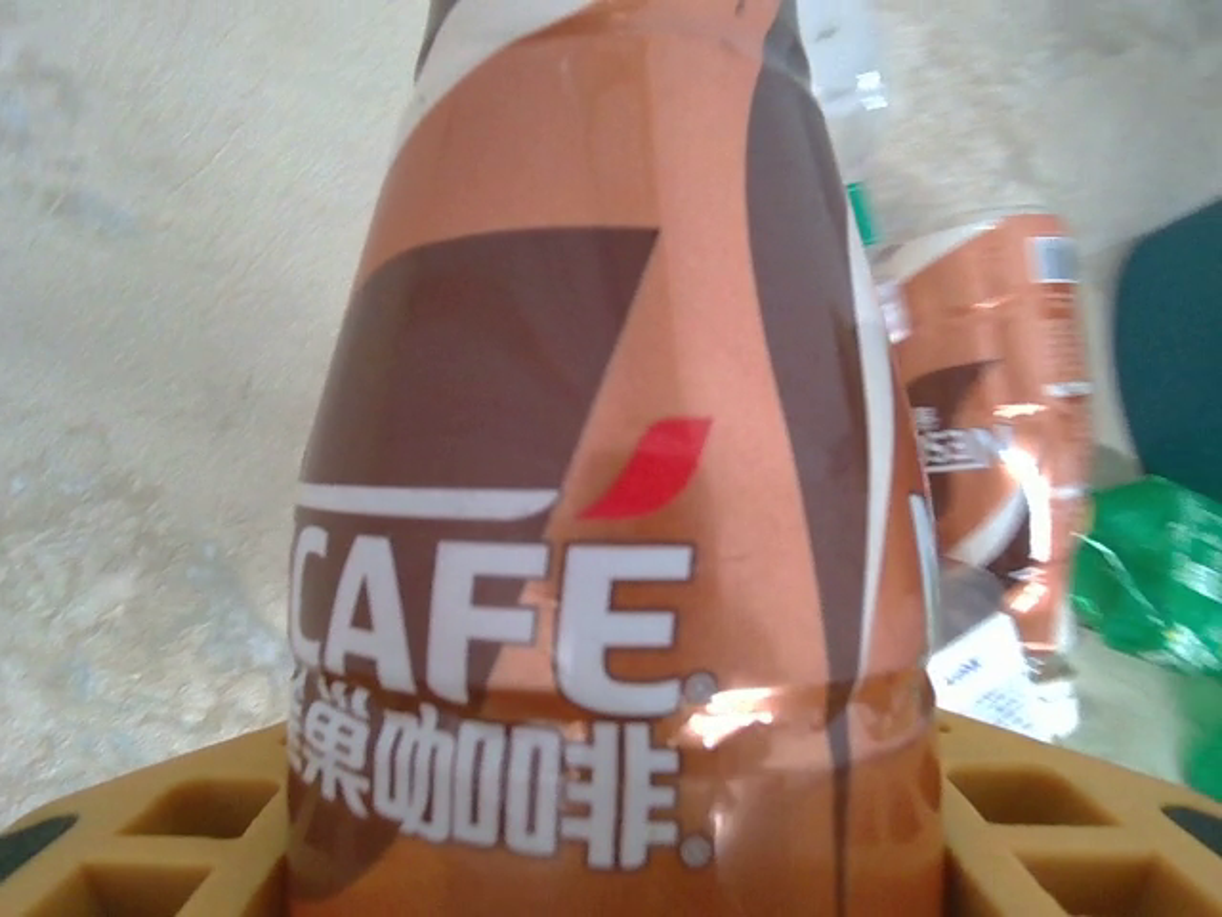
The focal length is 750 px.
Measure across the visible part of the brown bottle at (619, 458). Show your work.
True span ~ 4.9 cm
Opposite edges: (306, 458), (917, 458)
Apparent span = 917 - 306 = 611 px
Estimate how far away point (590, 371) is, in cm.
5.1
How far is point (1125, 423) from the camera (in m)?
0.336
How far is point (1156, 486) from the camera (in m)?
0.281
